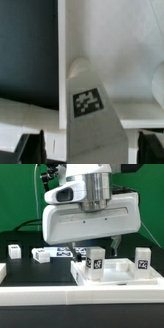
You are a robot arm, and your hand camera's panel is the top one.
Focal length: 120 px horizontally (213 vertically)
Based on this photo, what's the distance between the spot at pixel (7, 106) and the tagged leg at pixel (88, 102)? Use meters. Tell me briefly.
My estimate is 0.11m.
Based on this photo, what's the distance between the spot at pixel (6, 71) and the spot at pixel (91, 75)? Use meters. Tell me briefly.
My estimate is 0.11m.
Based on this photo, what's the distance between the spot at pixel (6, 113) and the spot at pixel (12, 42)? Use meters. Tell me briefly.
My estimate is 0.05m.
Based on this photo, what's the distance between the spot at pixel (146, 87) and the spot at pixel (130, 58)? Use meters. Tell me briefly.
My estimate is 0.04m.
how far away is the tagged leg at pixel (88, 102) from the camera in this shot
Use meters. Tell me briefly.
About 0.08m from the camera.
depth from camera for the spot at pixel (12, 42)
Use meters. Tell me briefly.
Approximately 0.14m.
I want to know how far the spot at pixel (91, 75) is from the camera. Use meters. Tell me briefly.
Maybe 0.11m.
